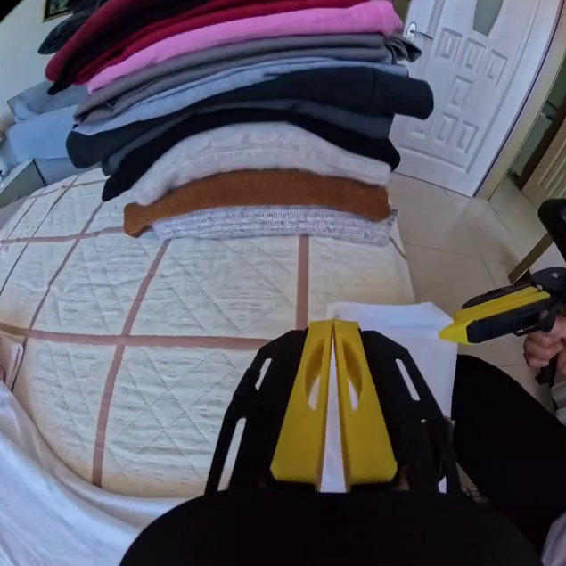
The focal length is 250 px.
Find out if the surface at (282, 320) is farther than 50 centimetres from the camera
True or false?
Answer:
false
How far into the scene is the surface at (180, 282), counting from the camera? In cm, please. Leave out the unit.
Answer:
35.0
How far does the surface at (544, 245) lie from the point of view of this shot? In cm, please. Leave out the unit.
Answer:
102.7
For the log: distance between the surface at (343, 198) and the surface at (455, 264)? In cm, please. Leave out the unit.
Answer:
145.1
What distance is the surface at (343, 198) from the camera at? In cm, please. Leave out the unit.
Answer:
33.8
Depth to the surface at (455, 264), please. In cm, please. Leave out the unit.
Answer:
137.6
